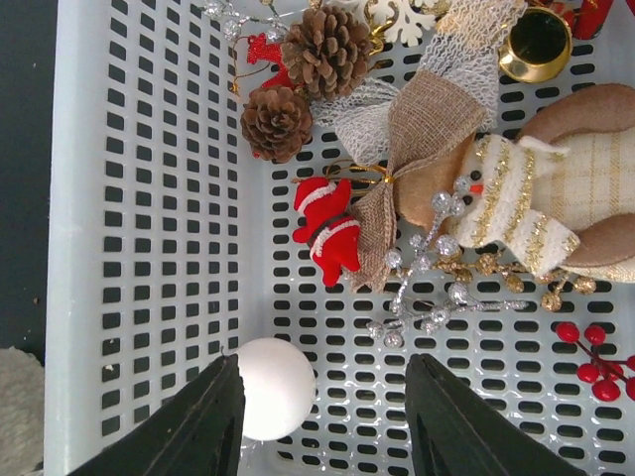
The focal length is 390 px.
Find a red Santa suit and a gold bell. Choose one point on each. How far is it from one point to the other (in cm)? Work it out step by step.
Red Santa suit: pixel (331, 232), depth ≈ 19.2 cm
Gold bell: pixel (534, 54), depth ≈ 18.1 cm
Offset across the image ≈ 12.6 cm
Depth offset = 19.2 - 18.1 = 1.1 cm
Total distance = √(offset across the image² + depth offset²) = √(12.6² + 1.1²) = 12.6 cm
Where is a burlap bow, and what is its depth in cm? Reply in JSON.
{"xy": [435, 116], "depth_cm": 17.9}
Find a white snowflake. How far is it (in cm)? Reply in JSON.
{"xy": [409, 24], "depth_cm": 20.3}
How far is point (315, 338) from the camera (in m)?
0.219
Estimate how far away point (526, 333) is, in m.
0.185
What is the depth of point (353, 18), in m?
0.191
